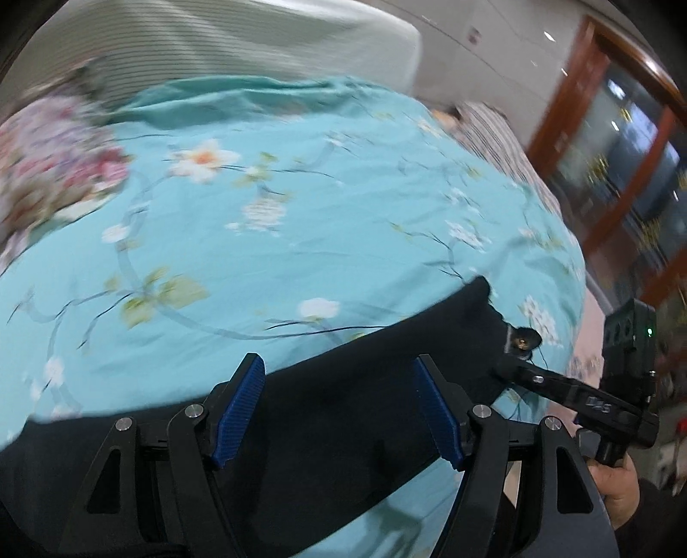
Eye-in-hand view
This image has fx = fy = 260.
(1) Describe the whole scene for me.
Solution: A bed or similar surface is covered in a turquoise cloth with a floral and branch print, with a dark piece of fabric laid across it in front of the gripper. On the right, a hand holds another black gripper-like device close to the dark fabric, and a wood-framed glass door or window is behind it. A pink floral item sits at the left edge.
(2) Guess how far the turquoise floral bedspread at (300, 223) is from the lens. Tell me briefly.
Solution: Somewhere near 273 millimeters.
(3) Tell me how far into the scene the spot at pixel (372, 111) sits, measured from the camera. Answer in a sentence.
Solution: Its depth is about 528 millimeters.
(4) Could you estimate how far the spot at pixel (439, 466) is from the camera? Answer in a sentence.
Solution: The spot at pixel (439, 466) sits about 153 millimeters away.
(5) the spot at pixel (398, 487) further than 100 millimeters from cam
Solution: Yes.
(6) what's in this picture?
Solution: A wrist or hand-held camera view of black gripper jaws with blue pads over a dark cloth on a turquoise floral cover, with a second hand-held device at the right.
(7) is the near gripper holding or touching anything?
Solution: Nothing clearly gripped; contact with the dark cloth is unclear
